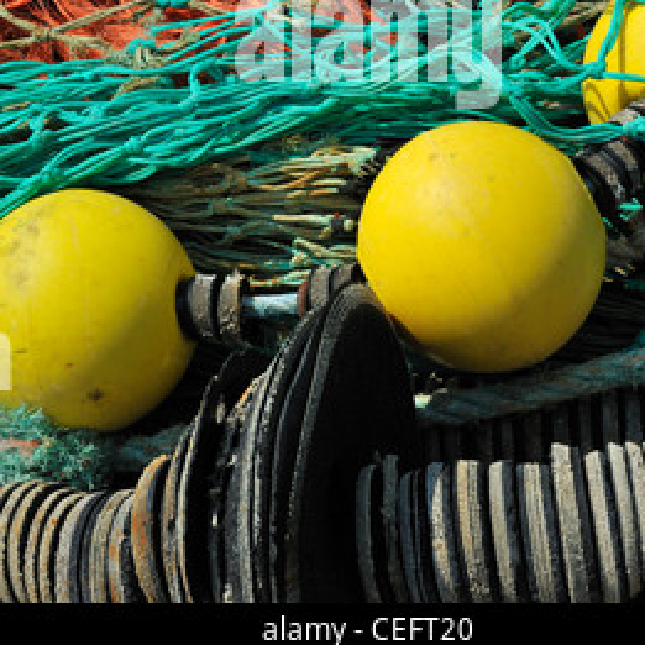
Query: closer to camera: pixel (253, 166) or the weathered rubber washer @ (344, 443)? Use a full sentence.
Result: Checking pixel (253, 166) against the weathered rubber washer @ (344, 443), the one with less depth is the weathered rubber washer @ (344, 443).
Query: Distance of the stack of rubber discs @ (532, 527) from the lens? Use a full sentence.
Result: In this image, the depth of the stack of rubber discs @ (532, 527) is roughly 1.33 m.
Query: How far off is the round yellow float @ (483, 245) from whoever took this picture? Use a full sentence.
Result: The round yellow float @ (483, 245) appears at a camera distance of 1.42 m.
